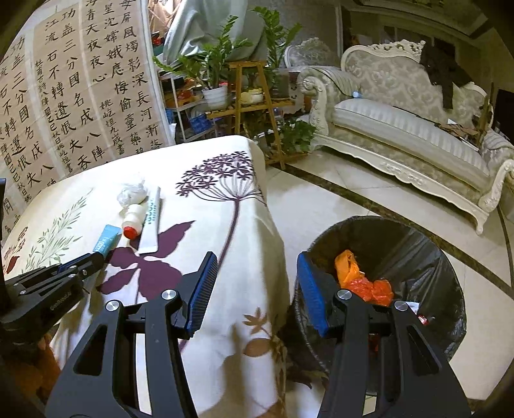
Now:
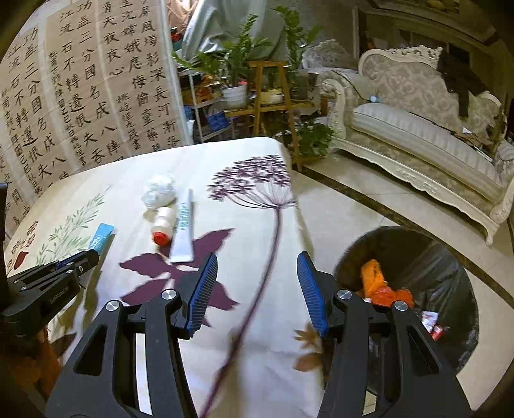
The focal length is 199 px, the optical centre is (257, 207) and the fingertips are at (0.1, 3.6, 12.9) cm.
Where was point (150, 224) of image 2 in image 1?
[123, 220]
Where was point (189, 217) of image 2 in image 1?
[156, 212]
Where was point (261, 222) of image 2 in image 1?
[221, 213]
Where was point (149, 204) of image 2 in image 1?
[123, 202]
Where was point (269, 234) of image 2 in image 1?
[226, 224]
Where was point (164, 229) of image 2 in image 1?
[133, 224]
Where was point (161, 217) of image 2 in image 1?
[131, 213]
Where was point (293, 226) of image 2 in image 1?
[250, 216]
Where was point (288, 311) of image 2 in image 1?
[239, 296]
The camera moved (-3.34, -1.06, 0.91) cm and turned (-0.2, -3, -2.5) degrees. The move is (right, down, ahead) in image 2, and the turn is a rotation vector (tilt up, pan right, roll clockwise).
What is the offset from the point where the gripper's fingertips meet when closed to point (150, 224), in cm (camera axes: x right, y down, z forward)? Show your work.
Same point in image 1: (123, 220)
Lens distortion: too large to triangulate
Depth ≈ 22.2 cm
Right of the camera ≈ -13.4 cm
Down from the camera ≈ 2.1 cm
From the fingertips = (right, down, depth) − fingertips = (-13.4, 2.1, 22.2) − (0.1, 3.6, 12.9) = (-13.5, -1.5, 9.3) cm
Between the fingers? no
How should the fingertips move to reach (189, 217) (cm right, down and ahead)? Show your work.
Same point in image 1: (156, 212)
Lens distortion: too large to triangulate
Depth ≈ 21.2 cm
Right of the camera ≈ -7.6 cm
Down from the camera ≈ 1.1 cm
From the fingertips = (right, down, depth) − fingertips = (-7.6, 1.1, 21.2) − (0.1, 3.6, 12.9) = (-7.7, -2.5, 8.3) cm
Between the fingers? no
